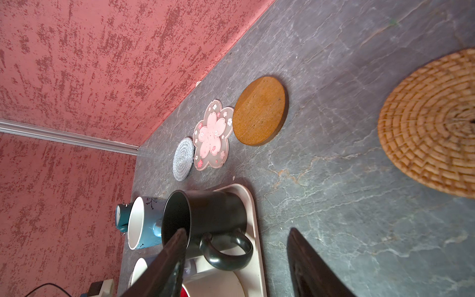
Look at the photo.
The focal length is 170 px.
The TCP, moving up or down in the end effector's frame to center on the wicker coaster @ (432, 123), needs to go 4.2 cm up.
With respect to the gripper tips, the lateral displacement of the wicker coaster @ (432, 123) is 16.2 cm right.
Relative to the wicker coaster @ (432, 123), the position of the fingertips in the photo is lower.
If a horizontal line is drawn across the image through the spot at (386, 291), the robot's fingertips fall above it.
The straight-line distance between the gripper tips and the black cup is 12.7 cm.
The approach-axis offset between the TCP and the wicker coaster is 6.9 cm.
